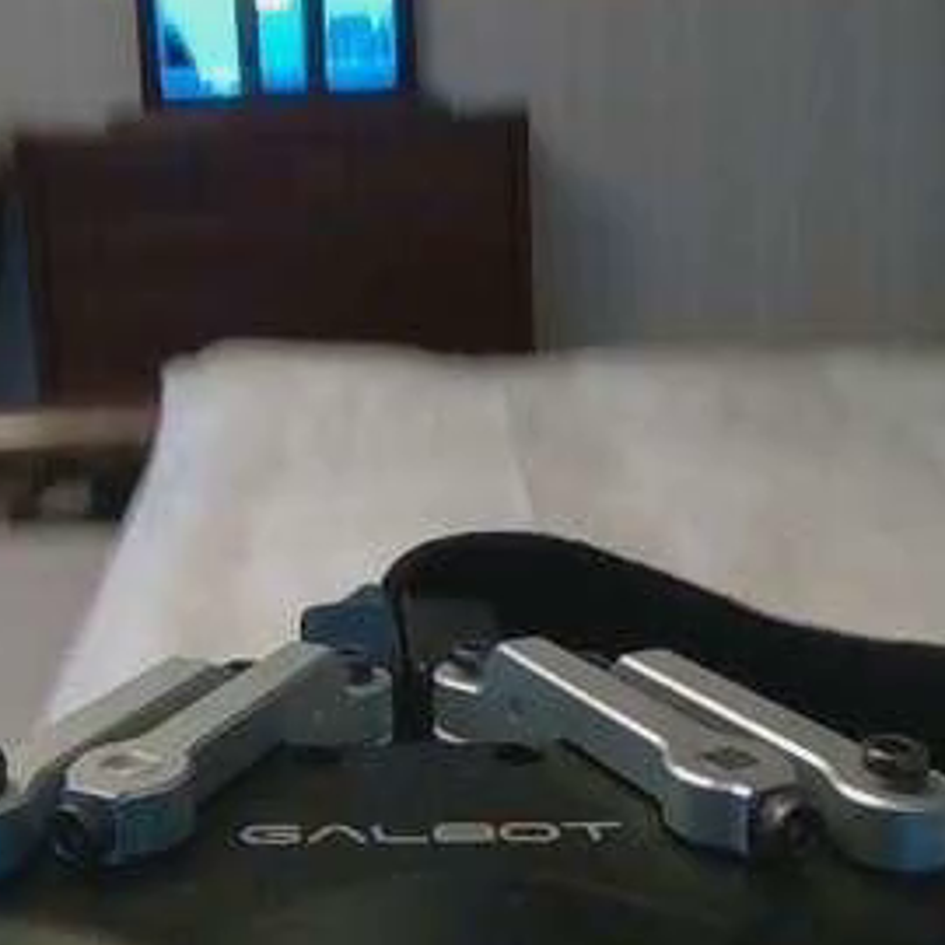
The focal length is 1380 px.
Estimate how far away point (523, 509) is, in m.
1.060
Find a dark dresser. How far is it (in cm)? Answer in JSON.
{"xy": [344, 222], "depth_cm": 307.3}
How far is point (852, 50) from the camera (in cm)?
345.7
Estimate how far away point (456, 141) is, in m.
3.036
